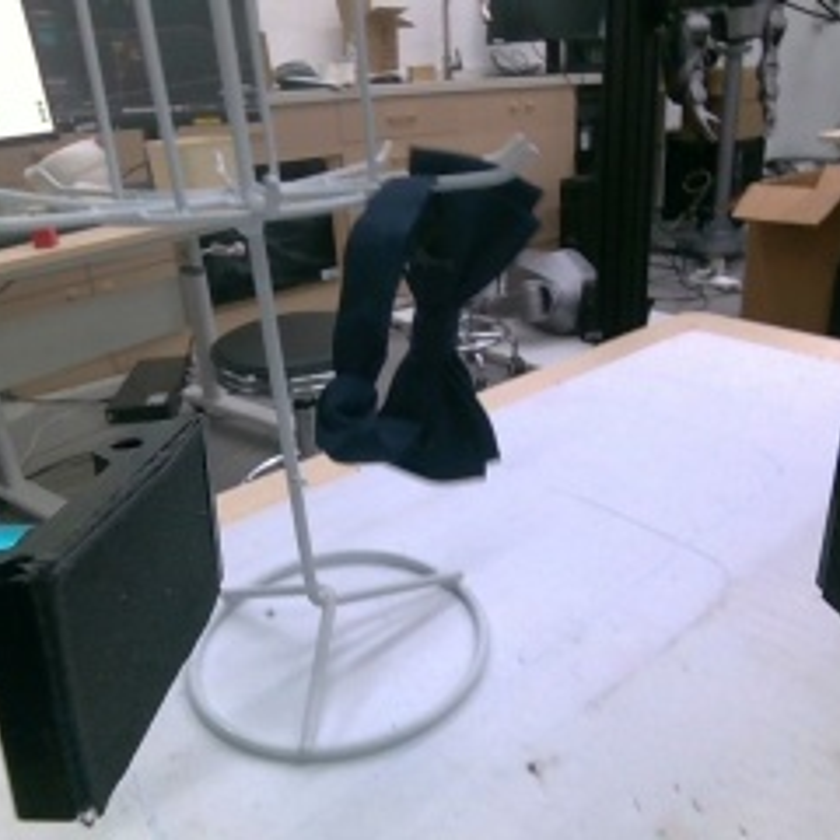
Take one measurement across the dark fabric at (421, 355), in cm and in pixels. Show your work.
True size: about 10.7 cm
Endpoints: (402, 466), (456, 156)
Size in pixels = sqrt((456 - 402)^2 + (466 - 156)^2) = 315 px
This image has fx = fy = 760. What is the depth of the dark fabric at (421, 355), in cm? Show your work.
Distance = focal length * true size / size in pixels = 760 * 10.7 / 315 = 25.8 cm
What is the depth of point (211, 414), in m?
2.185
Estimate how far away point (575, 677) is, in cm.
32.8
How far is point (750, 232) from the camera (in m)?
2.332
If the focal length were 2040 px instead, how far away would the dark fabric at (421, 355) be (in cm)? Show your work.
Distance = focal length * true size / size in pixels = 2040 * 10.7 / 315 = 69.3 cm
